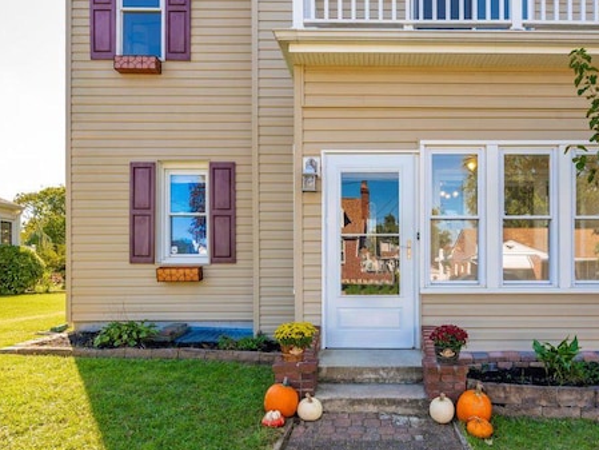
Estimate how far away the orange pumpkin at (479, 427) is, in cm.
303.3
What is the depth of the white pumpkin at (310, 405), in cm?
333.2
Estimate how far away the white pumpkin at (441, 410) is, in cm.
328.7
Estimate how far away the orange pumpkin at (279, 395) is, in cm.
332.4
